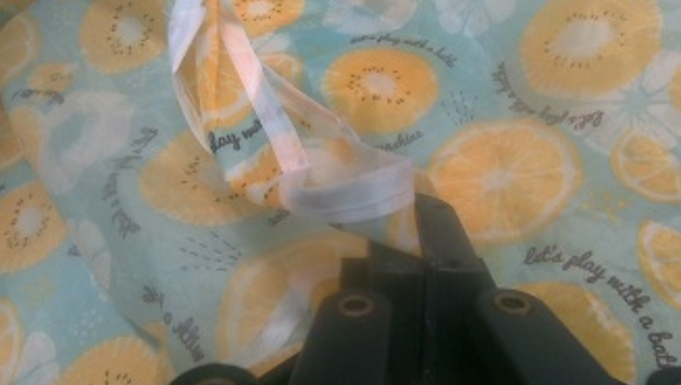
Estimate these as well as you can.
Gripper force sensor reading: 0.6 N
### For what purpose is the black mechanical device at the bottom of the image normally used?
It is normally used to grasp and hold objects.

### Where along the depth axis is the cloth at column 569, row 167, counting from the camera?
About 15cm.

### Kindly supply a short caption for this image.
Black gripper at a fruit-patterned fabric

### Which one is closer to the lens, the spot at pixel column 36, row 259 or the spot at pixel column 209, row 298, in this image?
The spot at pixel column 209, row 298.

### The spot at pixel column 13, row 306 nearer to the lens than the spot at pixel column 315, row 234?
No.

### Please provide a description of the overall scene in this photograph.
A light blue-green fabric printed with yellow and orange fruit slices, pale flowers and cursive lettering fills most of the view. A black gripper enters from the bottom of the frame, with its tips at a pale strip or edging of the material. Part of the material is raised in a loose fold toward the top.

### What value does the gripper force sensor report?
The gripper force sensor reports 0.6 N.

